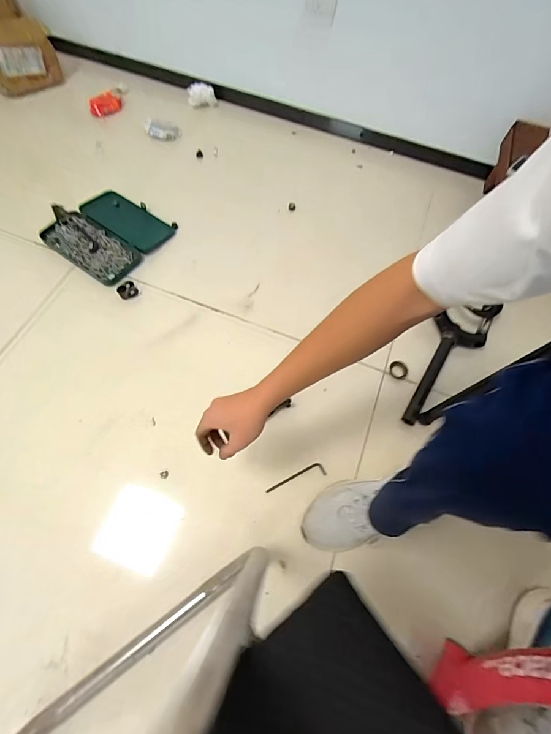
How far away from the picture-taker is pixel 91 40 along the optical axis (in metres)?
1.31

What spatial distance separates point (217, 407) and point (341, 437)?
378mm

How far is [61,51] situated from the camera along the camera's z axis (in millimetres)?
1146

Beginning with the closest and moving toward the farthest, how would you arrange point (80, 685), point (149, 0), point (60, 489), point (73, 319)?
point (80, 685) → point (60, 489) → point (73, 319) → point (149, 0)

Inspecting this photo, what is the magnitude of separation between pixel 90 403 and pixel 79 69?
1.20m

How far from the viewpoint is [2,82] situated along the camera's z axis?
1063mm

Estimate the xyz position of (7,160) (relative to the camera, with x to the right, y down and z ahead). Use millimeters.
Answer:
(-780, -603, 1024)

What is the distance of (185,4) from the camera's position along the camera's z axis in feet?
3.35

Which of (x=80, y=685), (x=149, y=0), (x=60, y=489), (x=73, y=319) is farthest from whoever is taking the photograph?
(x=149, y=0)

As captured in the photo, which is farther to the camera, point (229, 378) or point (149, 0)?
point (149, 0)

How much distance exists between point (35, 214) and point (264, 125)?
28.94 inches

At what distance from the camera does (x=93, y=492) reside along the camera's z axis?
708 mm

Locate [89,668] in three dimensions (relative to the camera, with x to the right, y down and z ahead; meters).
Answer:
(-0.284, 0.460, 0.560)

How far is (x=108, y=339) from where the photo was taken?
31.33 inches

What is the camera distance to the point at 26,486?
69.7 centimetres

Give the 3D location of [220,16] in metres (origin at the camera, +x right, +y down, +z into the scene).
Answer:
(-0.160, -1.037, 1.029)

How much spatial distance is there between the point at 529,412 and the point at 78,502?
0.75m

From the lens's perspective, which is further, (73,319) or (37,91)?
(37,91)

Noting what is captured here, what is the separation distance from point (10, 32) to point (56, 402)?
107.9cm

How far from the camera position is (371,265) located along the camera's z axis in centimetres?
111.1

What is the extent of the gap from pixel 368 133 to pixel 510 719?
1.35m

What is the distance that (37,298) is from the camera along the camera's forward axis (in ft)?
2.69
